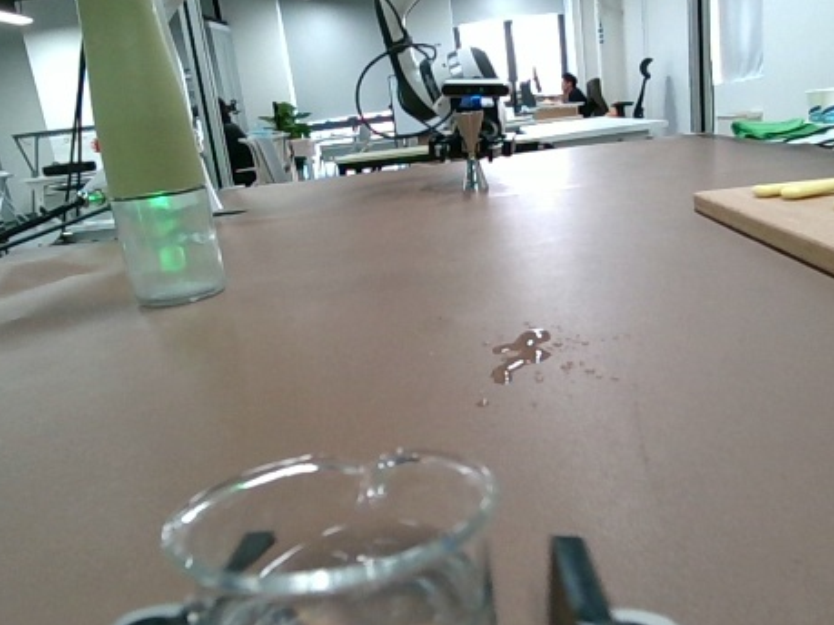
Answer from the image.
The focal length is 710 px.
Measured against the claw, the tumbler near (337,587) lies left.
